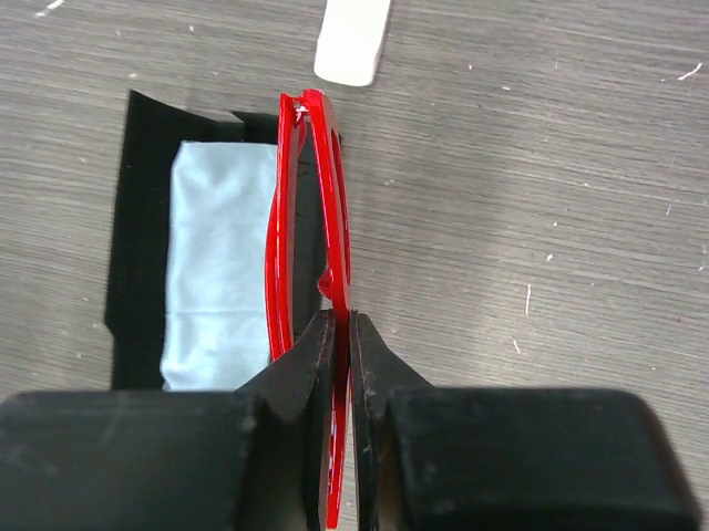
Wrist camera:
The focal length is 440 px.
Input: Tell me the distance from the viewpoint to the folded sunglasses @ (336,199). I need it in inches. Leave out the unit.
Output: 4.7
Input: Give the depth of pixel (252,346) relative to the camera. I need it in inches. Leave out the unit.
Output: 9.4
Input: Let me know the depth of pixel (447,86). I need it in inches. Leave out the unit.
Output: 8.9
